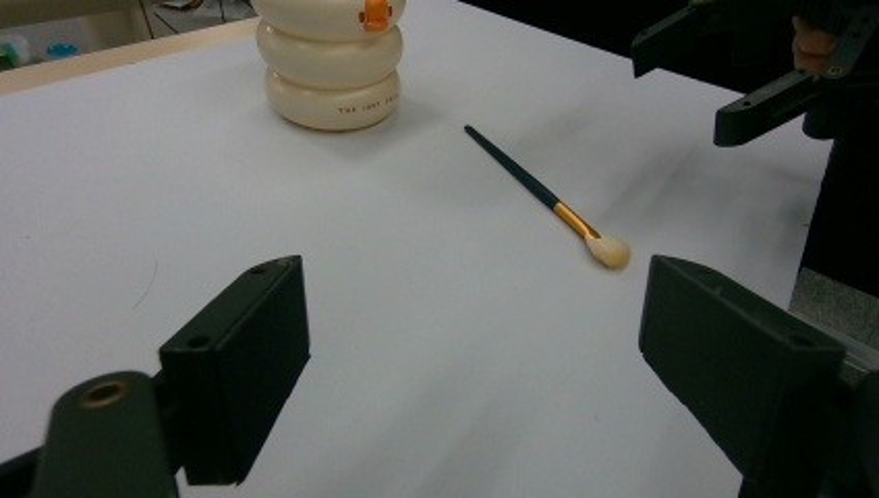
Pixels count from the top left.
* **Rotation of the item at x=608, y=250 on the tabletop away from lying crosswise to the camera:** 38 deg
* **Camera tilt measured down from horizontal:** 44 deg
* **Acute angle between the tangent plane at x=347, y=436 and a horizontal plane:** 0 deg
